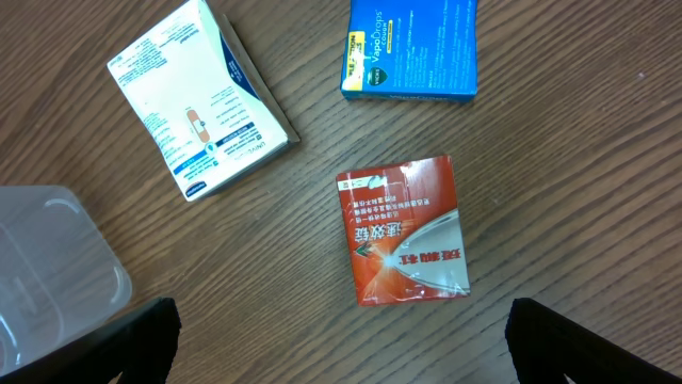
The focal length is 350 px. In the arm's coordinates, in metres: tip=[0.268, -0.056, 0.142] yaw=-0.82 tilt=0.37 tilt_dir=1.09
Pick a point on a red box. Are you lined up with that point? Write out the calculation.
Red box: at (399, 197)
Going straight down, the gripper lands at: (364, 231)
Gap right in the image ~ 0.022 m
Gap up in the image ~ 0.022 m
Image right, in the arm's axes = (cos(yaw), sin(yaw)) = (cos(-0.82), sin(-0.82)) = (0.682, -0.731)
Image up, in the arm's axes = (-sin(yaw), cos(yaw)) = (0.731, 0.682)
Move = gap right * image right + gap up * image up = 0.022 * (0.682, -0.731) + 0.022 * (0.731, 0.682) = (0.031, -0.001) m
New position = tip + move = (0.268, -0.056) + (0.031, -0.001) = (0.299, -0.057) m
Length of the move = sqrt(0.031**2 + (-0.001)**2) = 0.031 m
Lined up (within 0.02 m)? 0.031 >= 0.02, so no
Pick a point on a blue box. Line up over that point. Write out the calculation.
Blue box: at (410, 47)
Going straight down, the gripper lands at: (364, 231)
Gap right in the image ~ 0.027 m
Gap up in the image ~ 0.112 m
Image right, in the arm's axes = (cos(yaw), sin(yaw)) = (cos(-0.82), sin(-0.82)) = (0.682, -0.731)
Image up, in the arm's axes = (-sin(yaw), cos(yaw)) = (0.731, 0.682)
Move = gap right * image right + gap up * image up = 0.027 * (0.682, -0.731) + 0.112 * (0.731, 0.682) = (0.100, 0.057) m
New position = tip + move = (0.268, -0.056) + (0.100, 0.057) = (0.368, 0.001) m
Length of the move = sqrt(0.100**2 + 0.057**2) = 0.115 m
Lined up to begin with (within 0.02 m)? 0.115 >= 0.02, so no
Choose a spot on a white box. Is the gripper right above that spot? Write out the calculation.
White box: at (185, 75)
Going straight down, the gripper lands at: (364, 231)
Gap right in the image ~ -0.115 m
Gap up in the image ~ 0.098 m
Image right, in the arm's axes = (cos(yaw), sin(yaw)) = (cos(-0.82), sin(-0.82)) = (0.682, -0.731)
Image up, in the arm's axes = (-sin(yaw), cos(yaw)) = (0.731, 0.682)
Move = gap right * image right + gap up * image up = -0.115 * (0.682, -0.731) + 0.098 * (0.731, 0.682) = (-0.007, 0.151) m
New position = tip + move = (0.268, -0.056) + (-0.007, 0.151) = (0.261, 0.095) m
Length of the move = sqrt((-0.007)**2 + 0.151**2) = 0.151 m
Lined up (within 0.02 m)? 0.151 >= 0.02, so no
